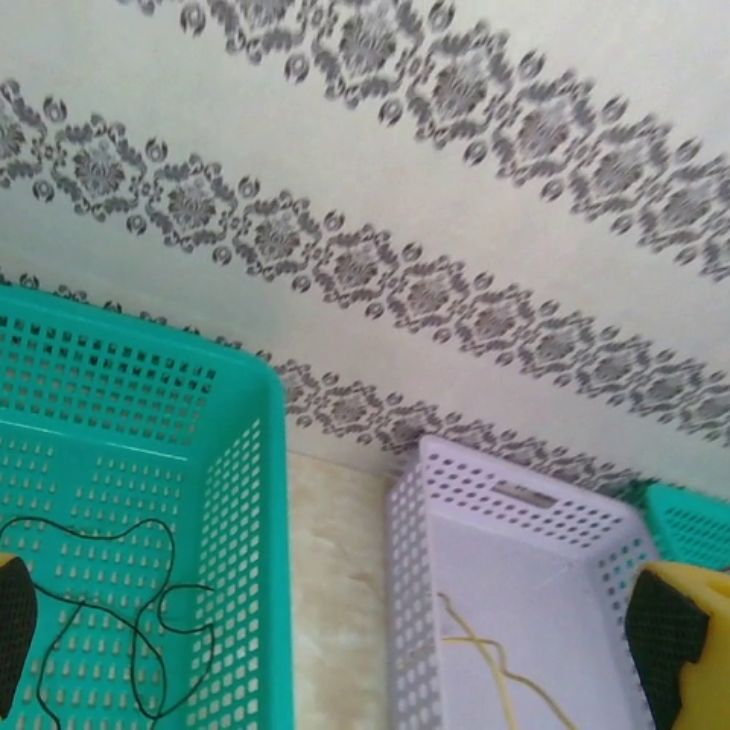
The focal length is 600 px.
By how much should the gripper move forward to bring its tips level with the teal basket @ <5, 403> in mm? Roughly is fine. Answer in a sentence.
Measured along the approach axis, the fingertips are short of the teal basket @ <5, 403> by 320 millimeters.

Which way should I jog the tool to line it up with the teal basket @ <5, 403>, left or right? Answer in a sentence.
In the photo, the teal basket @ <5, 403> is found to the left of the gripper.

